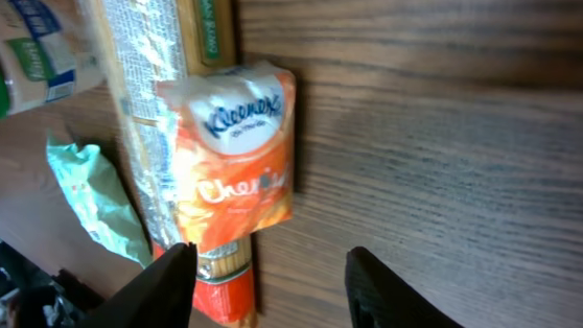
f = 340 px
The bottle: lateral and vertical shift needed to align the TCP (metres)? Move 0.126 m to the left and 0.039 m up.
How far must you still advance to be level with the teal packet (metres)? 0.142 m along the approach axis.
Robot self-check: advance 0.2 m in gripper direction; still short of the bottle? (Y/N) N
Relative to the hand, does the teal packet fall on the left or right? Confirmed: left.
